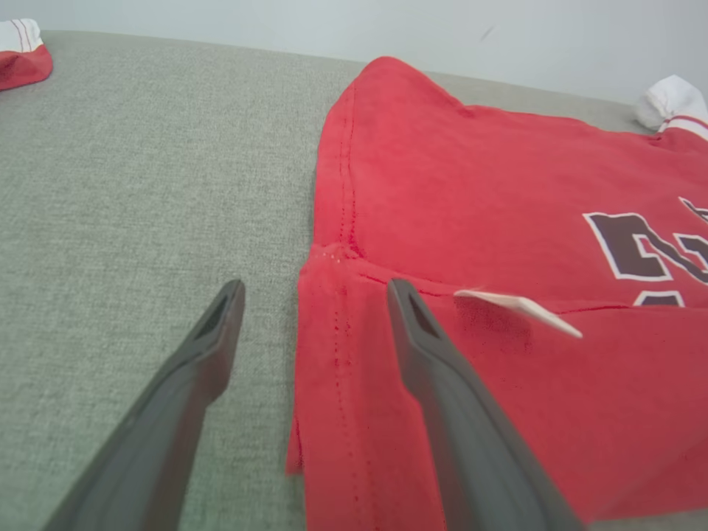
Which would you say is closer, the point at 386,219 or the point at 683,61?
the point at 386,219

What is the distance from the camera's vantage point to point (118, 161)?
164 mm

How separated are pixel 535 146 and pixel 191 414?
10.03 inches

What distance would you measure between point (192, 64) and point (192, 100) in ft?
0.196

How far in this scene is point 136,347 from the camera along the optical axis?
11.3 centimetres

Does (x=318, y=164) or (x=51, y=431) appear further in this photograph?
(x=318, y=164)

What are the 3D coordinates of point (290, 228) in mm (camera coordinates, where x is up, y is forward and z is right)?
(17, 158, -28)

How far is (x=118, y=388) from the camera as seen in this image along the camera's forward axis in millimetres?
104

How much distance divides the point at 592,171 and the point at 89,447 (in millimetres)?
290

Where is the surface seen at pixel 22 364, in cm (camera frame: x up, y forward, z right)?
(-3.3, 10.1, -11.0)

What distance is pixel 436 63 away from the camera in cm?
49.3

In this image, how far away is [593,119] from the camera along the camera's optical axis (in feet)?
0.998

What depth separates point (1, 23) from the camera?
0.221 meters

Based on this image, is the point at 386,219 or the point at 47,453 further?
the point at 386,219

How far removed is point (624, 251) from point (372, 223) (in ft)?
0.425

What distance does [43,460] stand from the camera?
0.089m

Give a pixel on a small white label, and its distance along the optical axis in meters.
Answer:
(517, 306), 0.137 meters

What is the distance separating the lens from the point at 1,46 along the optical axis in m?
0.207
